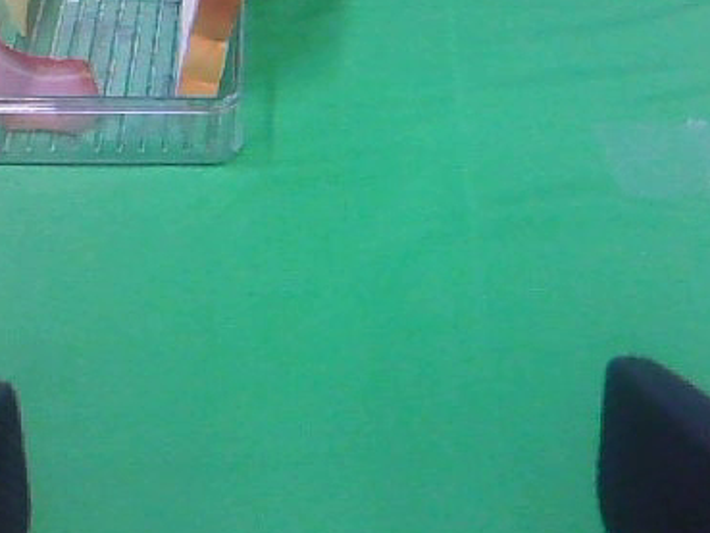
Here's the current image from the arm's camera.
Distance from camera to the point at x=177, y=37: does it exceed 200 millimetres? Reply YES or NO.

YES.

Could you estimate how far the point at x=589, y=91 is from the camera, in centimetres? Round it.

50

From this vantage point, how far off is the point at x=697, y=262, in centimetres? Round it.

44

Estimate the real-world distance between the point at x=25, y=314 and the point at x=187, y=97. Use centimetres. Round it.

12

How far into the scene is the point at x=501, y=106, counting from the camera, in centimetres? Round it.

49

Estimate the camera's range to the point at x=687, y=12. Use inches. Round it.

21

